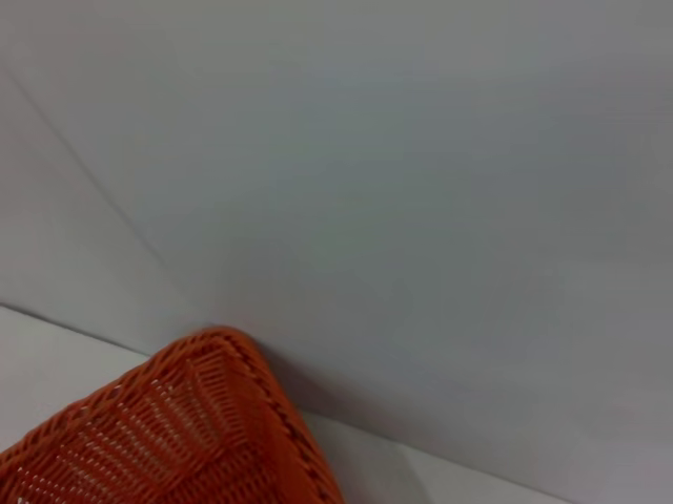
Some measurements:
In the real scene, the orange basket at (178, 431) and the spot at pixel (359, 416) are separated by 12.6 cm, point to point.
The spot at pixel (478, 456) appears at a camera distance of 36.9 cm.
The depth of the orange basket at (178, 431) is 43.8 cm.
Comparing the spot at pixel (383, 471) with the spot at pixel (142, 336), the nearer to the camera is the spot at pixel (383, 471).
